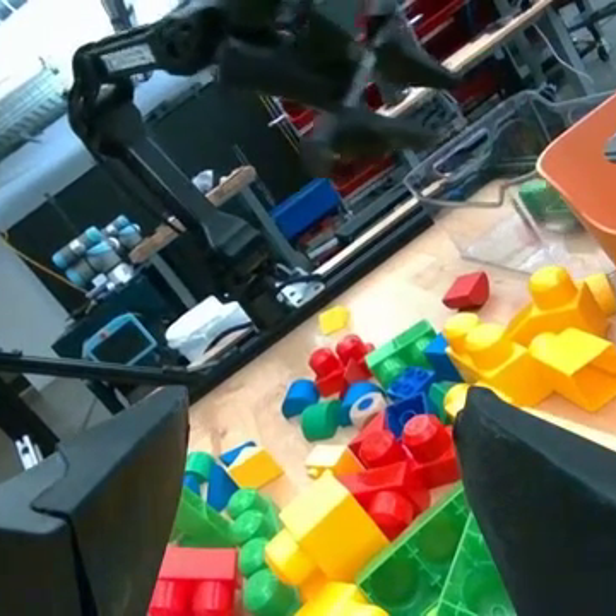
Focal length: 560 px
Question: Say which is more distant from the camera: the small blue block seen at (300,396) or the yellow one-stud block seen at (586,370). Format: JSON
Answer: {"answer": "small blue block"}

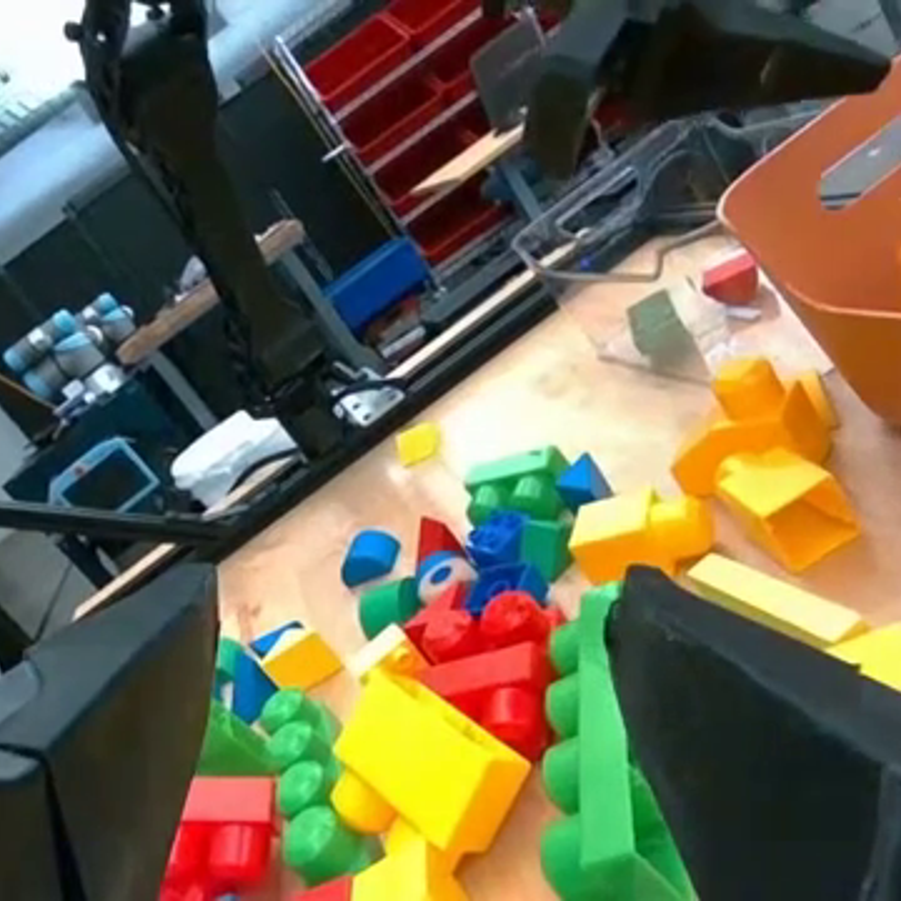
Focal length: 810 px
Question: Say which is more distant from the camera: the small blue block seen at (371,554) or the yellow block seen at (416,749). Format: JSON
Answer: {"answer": "small blue block"}

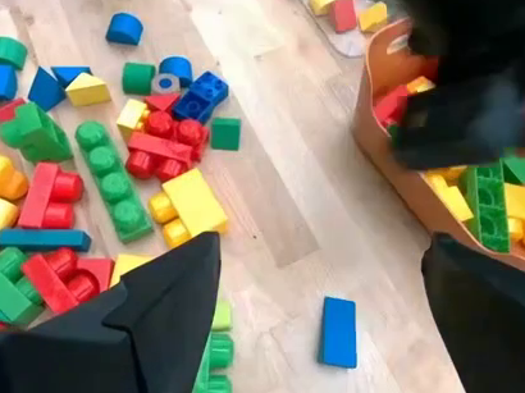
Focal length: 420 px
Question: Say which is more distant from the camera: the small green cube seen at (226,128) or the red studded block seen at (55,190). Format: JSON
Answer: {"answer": "small green cube"}

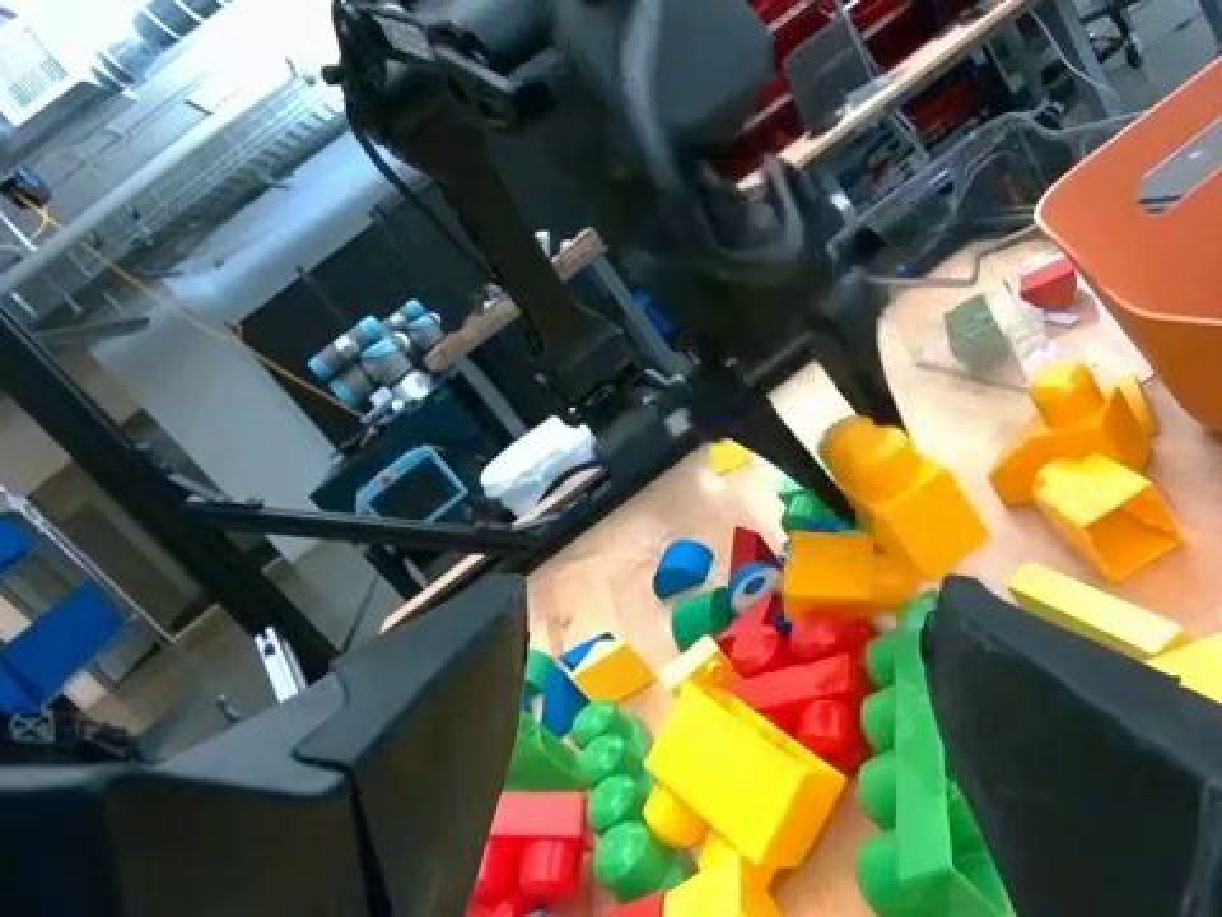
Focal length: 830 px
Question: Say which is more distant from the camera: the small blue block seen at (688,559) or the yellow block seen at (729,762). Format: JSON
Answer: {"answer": "small blue block"}

